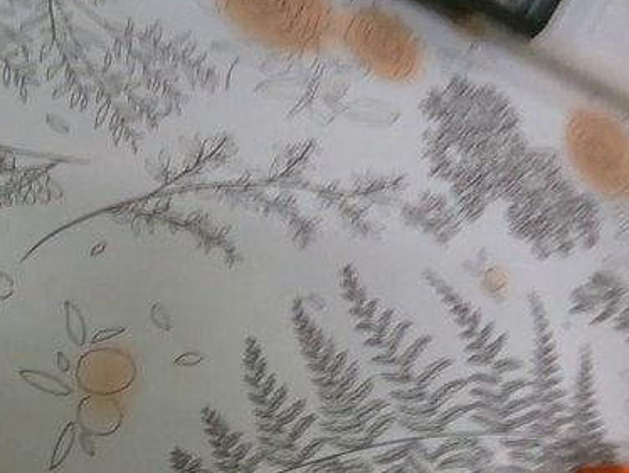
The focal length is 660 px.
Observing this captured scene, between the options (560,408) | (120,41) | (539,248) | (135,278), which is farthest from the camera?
(539,248)

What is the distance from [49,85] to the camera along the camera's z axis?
0.173m

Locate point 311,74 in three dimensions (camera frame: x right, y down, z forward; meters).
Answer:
(0.000, -0.051, 0.212)

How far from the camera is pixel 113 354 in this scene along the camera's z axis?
0.156 m

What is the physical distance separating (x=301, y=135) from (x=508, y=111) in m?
0.093

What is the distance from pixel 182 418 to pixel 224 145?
76 mm

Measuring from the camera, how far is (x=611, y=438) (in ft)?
0.699

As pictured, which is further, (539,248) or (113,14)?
(539,248)

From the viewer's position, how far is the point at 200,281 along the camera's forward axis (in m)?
0.171

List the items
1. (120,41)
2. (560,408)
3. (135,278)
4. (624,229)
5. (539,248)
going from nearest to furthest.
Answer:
1. (135,278)
2. (120,41)
3. (560,408)
4. (539,248)
5. (624,229)

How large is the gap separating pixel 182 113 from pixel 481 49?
128 millimetres

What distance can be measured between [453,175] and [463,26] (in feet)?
0.226

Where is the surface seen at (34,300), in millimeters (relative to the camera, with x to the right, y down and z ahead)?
(-63, 15, 153)

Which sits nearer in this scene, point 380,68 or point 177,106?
point 177,106

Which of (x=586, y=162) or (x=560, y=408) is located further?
(x=586, y=162)

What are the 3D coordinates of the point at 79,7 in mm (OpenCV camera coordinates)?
(-63, -62, 185)

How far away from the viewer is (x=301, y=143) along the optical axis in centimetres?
20.1

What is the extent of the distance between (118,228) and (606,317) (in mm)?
173

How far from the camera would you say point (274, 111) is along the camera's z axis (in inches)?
7.90

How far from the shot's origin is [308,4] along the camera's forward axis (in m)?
0.222

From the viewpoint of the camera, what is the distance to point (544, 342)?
215 millimetres

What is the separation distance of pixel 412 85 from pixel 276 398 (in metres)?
0.122

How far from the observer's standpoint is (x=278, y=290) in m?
0.180
